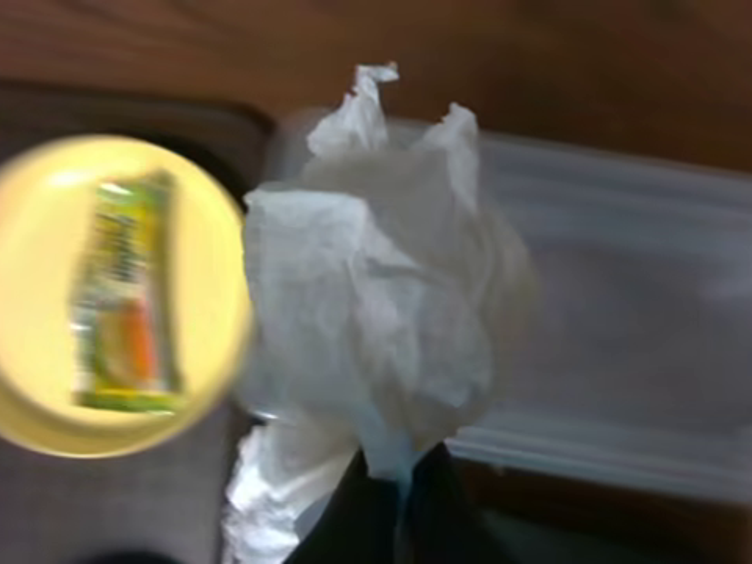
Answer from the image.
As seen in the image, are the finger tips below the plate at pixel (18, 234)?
Yes.
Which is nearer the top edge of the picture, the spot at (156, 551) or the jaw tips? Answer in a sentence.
The jaw tips are closer to the top edge than the spot at (156, 551).
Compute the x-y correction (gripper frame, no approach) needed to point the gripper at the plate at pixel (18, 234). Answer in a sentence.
To line the gripper up with the plate at pixel (18, 234) in its own frame, it should move 23.2cm to the left and 3.2cm down.
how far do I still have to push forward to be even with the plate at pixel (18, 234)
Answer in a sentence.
Moving straight along its axis, the tool tip reaches the level of the plate at pixel (18, 234) after 22.1cm.
